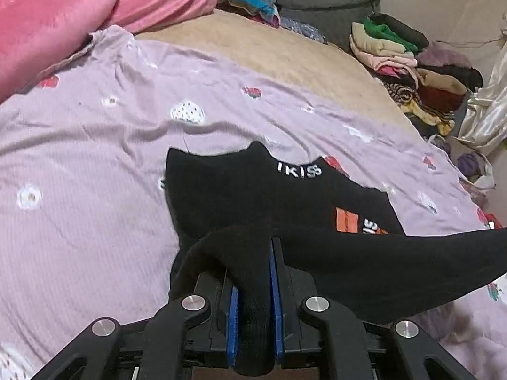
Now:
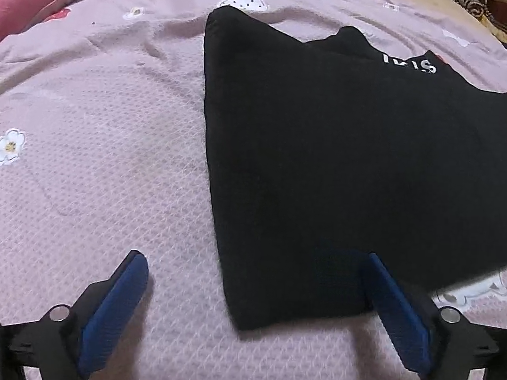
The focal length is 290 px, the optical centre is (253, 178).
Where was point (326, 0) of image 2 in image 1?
[254, 104]
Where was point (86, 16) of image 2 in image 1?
[74, 93]
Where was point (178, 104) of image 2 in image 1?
[141, 191]
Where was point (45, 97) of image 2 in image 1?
[53, 166]
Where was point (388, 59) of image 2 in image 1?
[282, 166]
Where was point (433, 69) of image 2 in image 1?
[319, 172]
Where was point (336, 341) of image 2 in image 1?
hidden
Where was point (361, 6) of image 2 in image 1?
[281, 110]
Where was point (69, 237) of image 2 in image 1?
[81, 261]
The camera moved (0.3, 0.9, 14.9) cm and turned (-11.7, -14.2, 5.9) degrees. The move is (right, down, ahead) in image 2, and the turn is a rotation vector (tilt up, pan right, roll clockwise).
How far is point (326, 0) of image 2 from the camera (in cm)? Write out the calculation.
In image 1: (254, 104)
Lens distortion: too large to triangulate
Estimated depth ≈ 40.3 cm
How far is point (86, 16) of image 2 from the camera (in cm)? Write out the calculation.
In image 1: (74, 93)
Lens distortion: too large to triangulate
Estimated depth ≈ 30.2 cm
